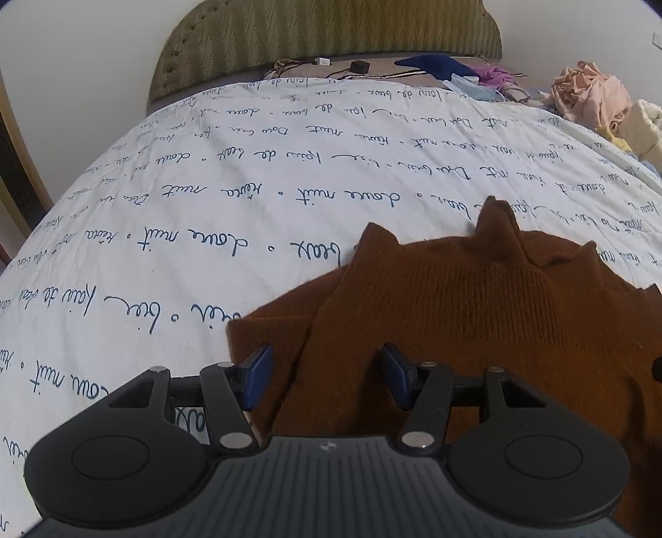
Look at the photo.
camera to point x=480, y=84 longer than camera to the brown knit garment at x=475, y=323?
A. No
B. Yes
B
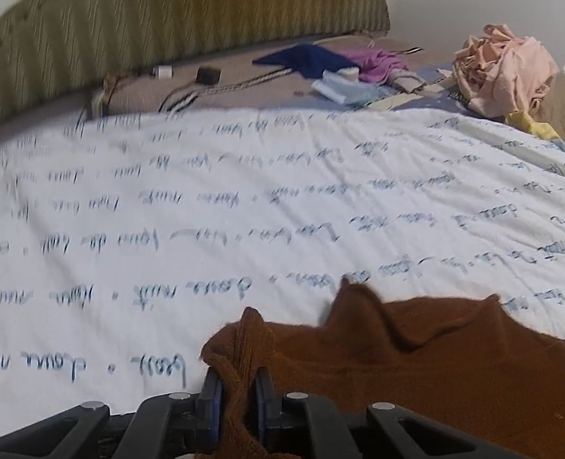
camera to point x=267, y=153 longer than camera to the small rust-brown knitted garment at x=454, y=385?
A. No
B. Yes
B
